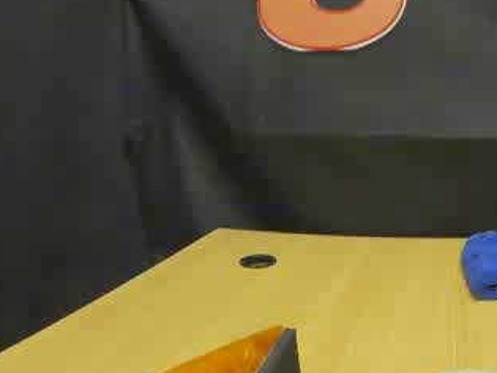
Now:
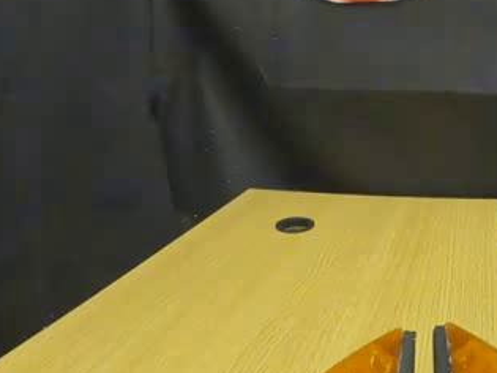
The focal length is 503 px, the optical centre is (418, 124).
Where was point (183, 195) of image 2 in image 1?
[155, 232]
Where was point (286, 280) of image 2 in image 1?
[244, 311]
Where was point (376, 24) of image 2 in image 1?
[337, 72]
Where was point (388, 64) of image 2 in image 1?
[348, 108]
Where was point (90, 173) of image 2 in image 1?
[67, 208]
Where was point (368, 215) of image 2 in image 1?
[328, 253]
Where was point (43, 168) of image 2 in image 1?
[22, 201]
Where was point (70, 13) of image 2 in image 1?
[50, 54]
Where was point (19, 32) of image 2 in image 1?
[3, 71]
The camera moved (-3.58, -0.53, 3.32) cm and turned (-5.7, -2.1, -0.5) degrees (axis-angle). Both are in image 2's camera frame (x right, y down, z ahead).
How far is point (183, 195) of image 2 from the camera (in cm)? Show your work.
Match in image 1: (155, 232)
Lens distortion: too large to triangulate
Depth by eye ≈ 80.8 cm
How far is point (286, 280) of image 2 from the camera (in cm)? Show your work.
Match in image 1: (244, 311)
Lens distortion: too large to triangulate
Depth by eye ≈ 47.4 cm
